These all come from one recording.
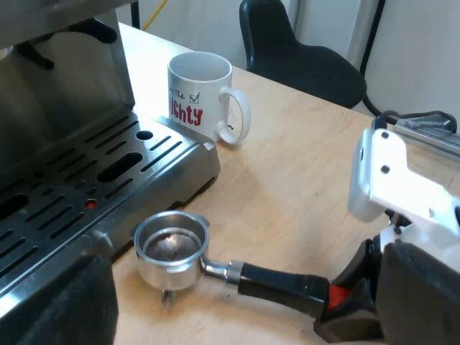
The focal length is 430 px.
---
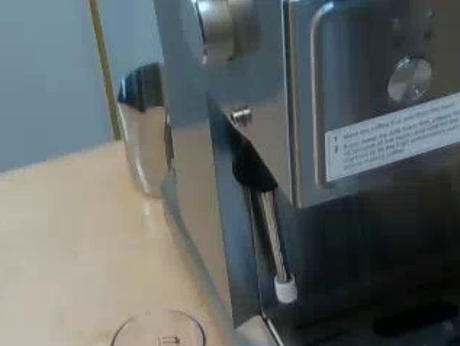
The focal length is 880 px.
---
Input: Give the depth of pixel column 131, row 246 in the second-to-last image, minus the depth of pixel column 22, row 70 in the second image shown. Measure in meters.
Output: -0.598 m
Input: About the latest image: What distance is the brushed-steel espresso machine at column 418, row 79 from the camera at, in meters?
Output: approx. 0.347 m
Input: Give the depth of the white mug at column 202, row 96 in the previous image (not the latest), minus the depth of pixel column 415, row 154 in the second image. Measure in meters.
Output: 0.155 m
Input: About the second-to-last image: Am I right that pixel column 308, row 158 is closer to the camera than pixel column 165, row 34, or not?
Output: yep
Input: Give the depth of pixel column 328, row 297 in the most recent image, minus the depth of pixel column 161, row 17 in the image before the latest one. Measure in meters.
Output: -1.037 m
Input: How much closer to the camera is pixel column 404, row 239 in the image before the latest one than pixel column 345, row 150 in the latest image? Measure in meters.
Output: 0.059 m
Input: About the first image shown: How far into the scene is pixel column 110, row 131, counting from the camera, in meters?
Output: approx. 0.487 m
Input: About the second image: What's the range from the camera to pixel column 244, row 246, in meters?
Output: approx. 0.526 m
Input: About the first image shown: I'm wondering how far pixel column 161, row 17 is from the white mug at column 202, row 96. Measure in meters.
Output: approx. 1.207 m
